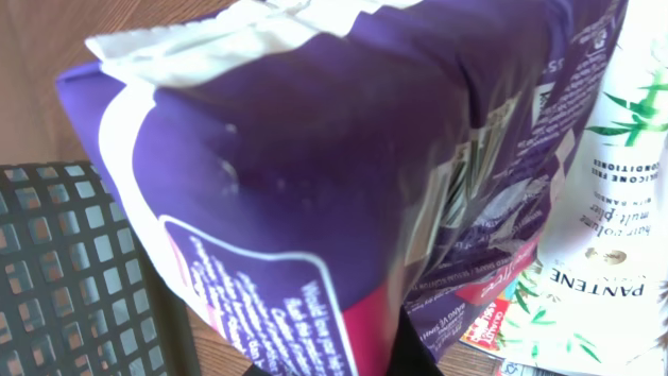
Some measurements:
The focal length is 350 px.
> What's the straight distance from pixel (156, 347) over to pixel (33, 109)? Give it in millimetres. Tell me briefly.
A straight line from pixel (156, 347) to pixel (33, 109) would be 546 millimetres long.
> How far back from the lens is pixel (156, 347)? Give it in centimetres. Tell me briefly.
Pixel (156, 347) is at a depth of 39.8 centimetres.
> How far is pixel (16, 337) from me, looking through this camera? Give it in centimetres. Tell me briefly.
Pixel (16, 337) appears at a camera distance of 29.8 centimetres.
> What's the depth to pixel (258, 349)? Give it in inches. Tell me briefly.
The depth of pixel (258, 349) is 2.4 inches.
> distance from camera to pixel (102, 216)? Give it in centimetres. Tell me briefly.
The depth of pixel (102, 216) is 35.9 centimetres.
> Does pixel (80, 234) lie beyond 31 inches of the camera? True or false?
false
